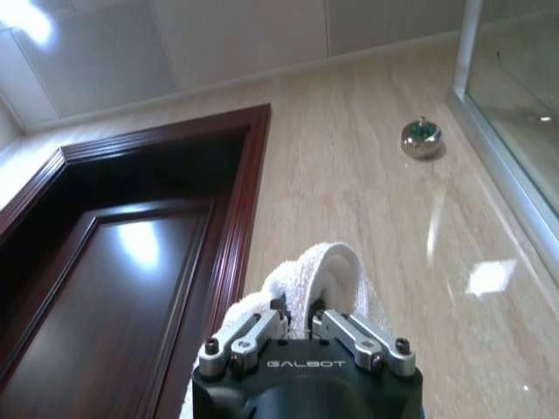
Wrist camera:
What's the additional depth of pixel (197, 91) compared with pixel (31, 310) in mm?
362 millimetres.

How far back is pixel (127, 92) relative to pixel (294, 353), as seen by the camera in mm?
1030 millimetres.

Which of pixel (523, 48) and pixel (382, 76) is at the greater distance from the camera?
Pixel (382, 76).

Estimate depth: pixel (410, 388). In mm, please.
120 millimetres.

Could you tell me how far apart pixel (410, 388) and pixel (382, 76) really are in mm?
927 millimetres.

